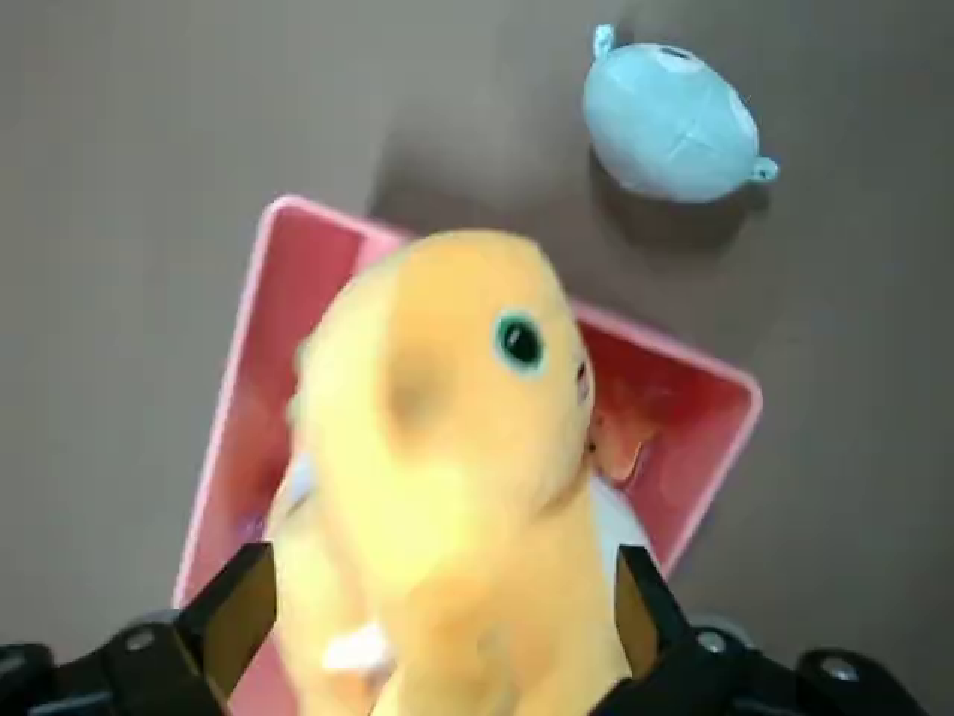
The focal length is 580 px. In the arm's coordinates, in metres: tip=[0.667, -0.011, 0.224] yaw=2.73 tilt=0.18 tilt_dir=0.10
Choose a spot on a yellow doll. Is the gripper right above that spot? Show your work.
Yellow doll: at (438, 548)
Spot straight below the gripper: (473, 498)
Error right in the picture ≈ -0.011 m
Error up in the picture ≈ -0.018 m
Picture right, in the arm's axes = (cos(yaw), sin(yaw)) = (cos(2.73), sin(2.73)) = (-0.916, 0.400)
Picture up, in the arm's axes = (-sin(yaw), cos(yaw)) = (-0.400, -0.916)
Move = error right * picture right + error up * picture up = -0.011 * (-0.916, 0.400) + (-0.018) * (-0.400, -0.916) = (0.017, 0.012) m
Goal = tip + move = (0.667, -0.011) + (0.017, 0.012) = (0.684, 0.001) m
Length of the move = sqrt(0.017^2 + 0.012^2) = 0.021 m
Lined up (within 0.02 m)? 0.021 >= 0.02, so no
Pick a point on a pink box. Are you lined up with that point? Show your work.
Pink box: at (704, 403)
Spot straight below the gripper: (473, 498)
Error right in the picture ≈ 0.098 m
Error up in the picture ≈ -0.002 m
Picture right, in the arm's axes = (cos(yaw), sin(yaw)) = (cos(2.73), sin(2.73)) = (-0.916, 0.400)
Picture up, in the arm's axes = (-sin(yaw), cos(yaw)) = (-0.400, -0.916)
Move = error right * picture right + error up * picture up = 0.098 * (-0.916, 0.400) + (-0.002) * (-0.400, -0.916) = (-0.089, 0.041) m
Goal = tip + move = (0.667, -0.011) + (-0.089, 0.041) = (0.578, 0.030) m
Length of the move = sqrt((-0.089)^2 + 0.041^2) = 0.098 m
Lined up (within 0.02 m)? 0.098 >= 0.02, so no
